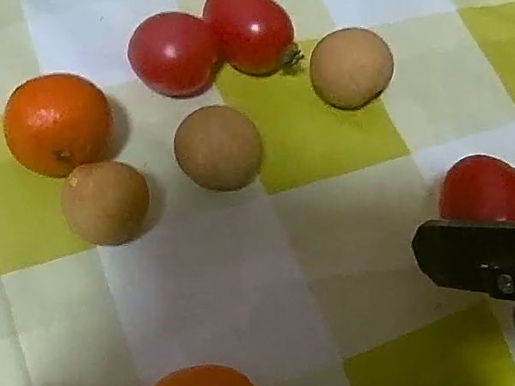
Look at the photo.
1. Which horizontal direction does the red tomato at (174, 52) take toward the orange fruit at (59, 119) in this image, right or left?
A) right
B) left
B) left
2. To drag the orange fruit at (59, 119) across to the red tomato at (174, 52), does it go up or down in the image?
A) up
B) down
A) up
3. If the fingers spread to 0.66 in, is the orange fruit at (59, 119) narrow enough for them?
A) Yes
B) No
B) No
